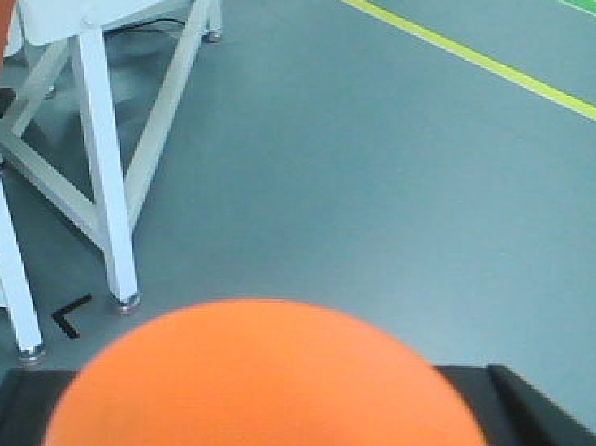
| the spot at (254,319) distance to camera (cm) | 9 |
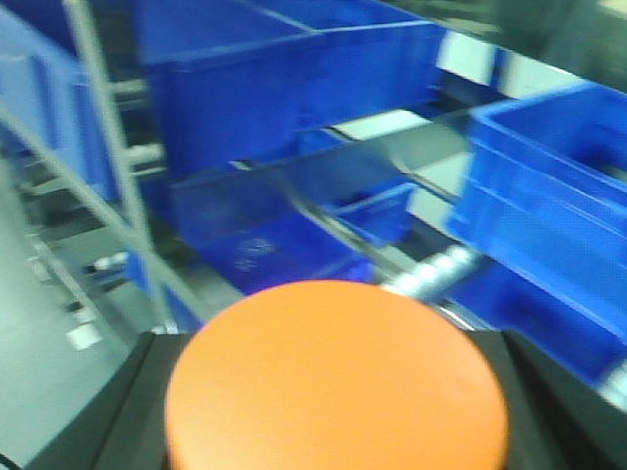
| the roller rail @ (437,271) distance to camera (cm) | 72 |
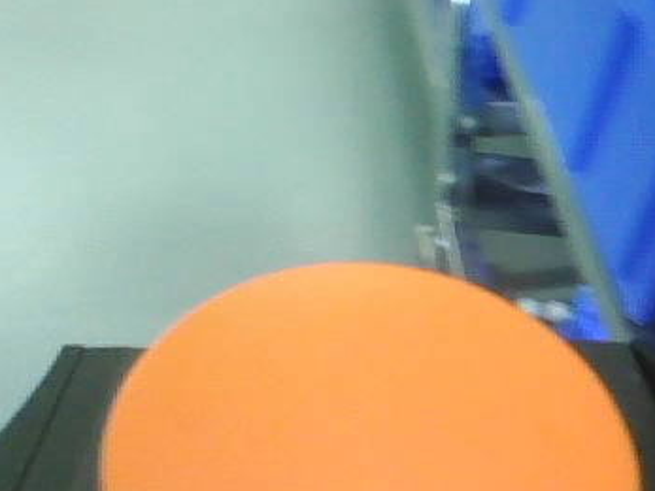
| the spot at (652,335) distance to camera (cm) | 59 |
